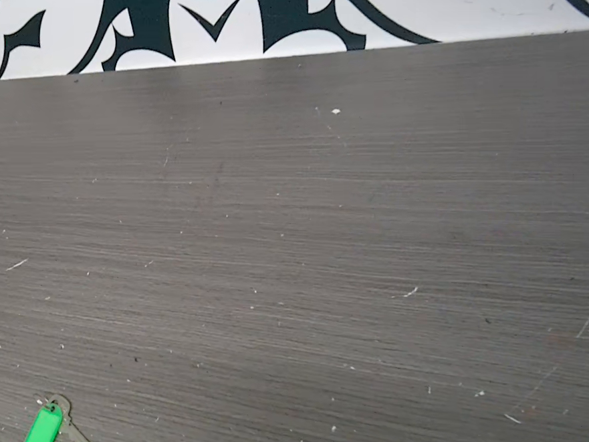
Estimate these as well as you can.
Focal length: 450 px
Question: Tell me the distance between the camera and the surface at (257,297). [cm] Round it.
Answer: 36 centimetres

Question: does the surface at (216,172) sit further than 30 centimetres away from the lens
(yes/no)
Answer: yes

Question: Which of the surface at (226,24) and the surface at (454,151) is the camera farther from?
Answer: the surface at (226,24)

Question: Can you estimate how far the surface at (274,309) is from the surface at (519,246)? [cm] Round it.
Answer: 17 centimetres

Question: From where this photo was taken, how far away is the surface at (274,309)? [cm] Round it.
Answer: 36 centimetres

